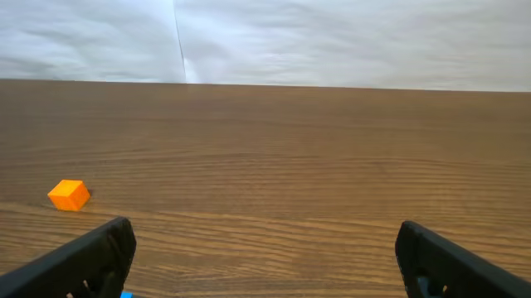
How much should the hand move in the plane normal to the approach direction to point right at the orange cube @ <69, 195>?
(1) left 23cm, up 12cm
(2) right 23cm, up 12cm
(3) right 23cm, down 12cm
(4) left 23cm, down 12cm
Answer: (4) left 23cm, down 12cm
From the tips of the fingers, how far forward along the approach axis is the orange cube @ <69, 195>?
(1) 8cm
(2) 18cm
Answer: (2) 18cm
